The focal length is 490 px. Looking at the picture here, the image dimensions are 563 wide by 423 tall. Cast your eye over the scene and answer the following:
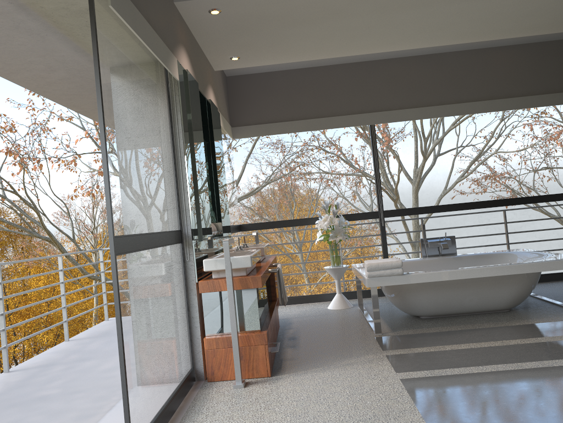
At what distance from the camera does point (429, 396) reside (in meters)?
2.78

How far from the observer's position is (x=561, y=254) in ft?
15.3

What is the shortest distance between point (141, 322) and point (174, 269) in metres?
0.56

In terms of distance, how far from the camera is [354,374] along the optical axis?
328 cm

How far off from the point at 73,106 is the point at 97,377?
241 cm

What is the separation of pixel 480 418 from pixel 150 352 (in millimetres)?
2888

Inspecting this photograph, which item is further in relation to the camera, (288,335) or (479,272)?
(288,335)

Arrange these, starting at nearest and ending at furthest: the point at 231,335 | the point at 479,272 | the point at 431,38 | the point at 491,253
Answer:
the point at 231,335 → the point at 479,272 → the point at 431,38 → the point at 491,253

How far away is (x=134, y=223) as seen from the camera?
15.7 ft

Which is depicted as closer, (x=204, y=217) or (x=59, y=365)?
(x=204, y=217)

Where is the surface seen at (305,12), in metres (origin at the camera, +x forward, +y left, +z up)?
(4.06, -0.20, 1.61)

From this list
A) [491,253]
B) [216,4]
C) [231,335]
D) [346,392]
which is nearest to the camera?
[346,392]

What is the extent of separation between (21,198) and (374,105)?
10.5m

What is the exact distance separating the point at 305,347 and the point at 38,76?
2.98 meters

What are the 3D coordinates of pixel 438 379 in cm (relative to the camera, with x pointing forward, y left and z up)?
(305, -98, -108)

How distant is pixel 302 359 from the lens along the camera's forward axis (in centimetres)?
375

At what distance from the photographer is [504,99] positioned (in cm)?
612

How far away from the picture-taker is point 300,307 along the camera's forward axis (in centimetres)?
601

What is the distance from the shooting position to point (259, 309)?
140 inches

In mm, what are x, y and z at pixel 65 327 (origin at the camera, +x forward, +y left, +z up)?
(5308, 2350, -1319)

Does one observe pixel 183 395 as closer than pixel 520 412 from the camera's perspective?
No

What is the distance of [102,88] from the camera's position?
18.0ft

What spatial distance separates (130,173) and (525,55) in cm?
501
